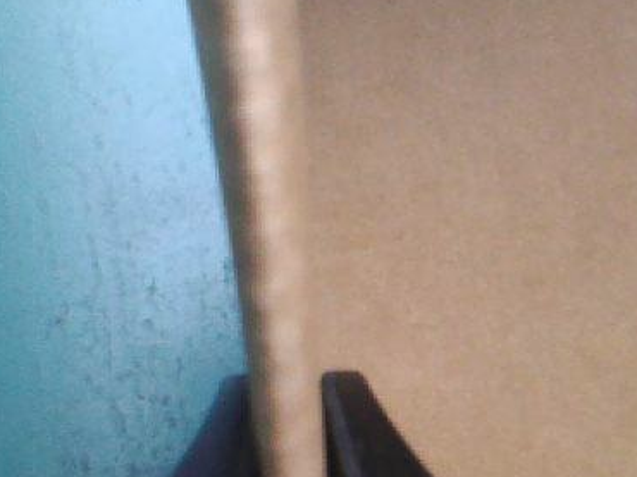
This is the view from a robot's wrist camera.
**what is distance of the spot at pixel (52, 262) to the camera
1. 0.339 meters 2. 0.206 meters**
1

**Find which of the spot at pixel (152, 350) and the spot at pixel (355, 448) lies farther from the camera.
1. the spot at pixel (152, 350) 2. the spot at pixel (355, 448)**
1

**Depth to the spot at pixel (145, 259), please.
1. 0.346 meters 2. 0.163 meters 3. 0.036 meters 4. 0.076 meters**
1

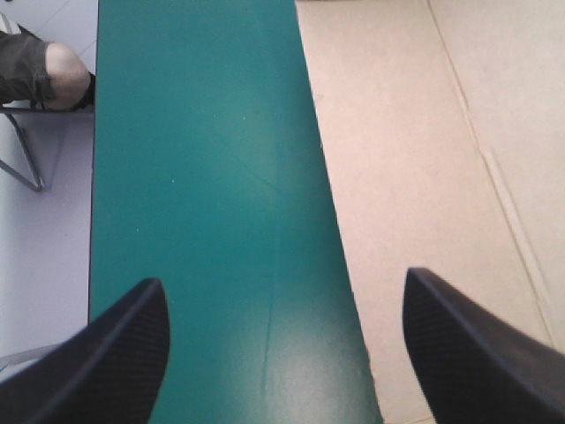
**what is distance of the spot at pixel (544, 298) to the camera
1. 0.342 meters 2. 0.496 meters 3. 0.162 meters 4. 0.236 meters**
4

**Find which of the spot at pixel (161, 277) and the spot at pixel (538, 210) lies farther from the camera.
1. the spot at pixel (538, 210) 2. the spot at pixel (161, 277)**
2

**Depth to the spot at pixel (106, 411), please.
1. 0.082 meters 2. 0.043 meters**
1

